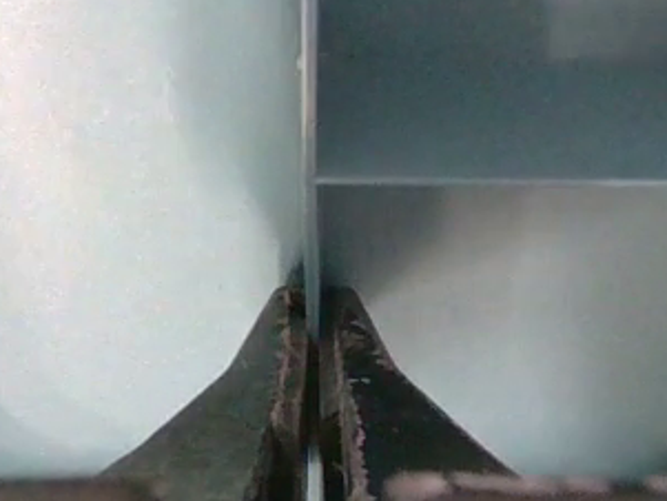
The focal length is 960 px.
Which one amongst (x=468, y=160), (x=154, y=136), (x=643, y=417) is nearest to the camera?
(x=468, y=160)

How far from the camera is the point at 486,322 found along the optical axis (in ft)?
0.557

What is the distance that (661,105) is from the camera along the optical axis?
0.418 feet

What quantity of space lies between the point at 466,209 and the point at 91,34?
63 millimetres

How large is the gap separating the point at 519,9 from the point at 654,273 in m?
0.056

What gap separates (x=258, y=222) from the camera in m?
0.156

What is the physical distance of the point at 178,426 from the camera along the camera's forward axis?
0.090 m

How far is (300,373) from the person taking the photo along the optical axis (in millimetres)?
109

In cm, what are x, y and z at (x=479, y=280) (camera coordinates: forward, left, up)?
(16.3, -2.5, -0.5)

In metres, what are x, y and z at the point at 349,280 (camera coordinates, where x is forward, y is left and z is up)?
(0.162, -0.003, -0.005)

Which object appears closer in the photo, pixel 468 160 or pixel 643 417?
pixel 468 160

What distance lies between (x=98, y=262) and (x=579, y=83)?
84 mm

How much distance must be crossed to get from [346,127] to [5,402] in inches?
4.08

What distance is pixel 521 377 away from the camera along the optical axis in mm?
179

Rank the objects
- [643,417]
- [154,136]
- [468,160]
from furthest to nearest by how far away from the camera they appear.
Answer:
1. [643,417]
2. [154,136]
3. [468,160]

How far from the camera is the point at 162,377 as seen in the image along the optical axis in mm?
182

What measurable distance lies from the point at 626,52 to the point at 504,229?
0.036 meters

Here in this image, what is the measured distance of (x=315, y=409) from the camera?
3.75 inches

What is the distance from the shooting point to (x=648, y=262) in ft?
0.525

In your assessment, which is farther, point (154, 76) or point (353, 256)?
point (353, 256)

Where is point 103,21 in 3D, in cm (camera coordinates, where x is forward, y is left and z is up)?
(13.1, 3.2, 3.2)

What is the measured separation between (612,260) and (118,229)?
3.22 inches

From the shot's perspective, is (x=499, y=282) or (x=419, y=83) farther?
(x=499, y=282)
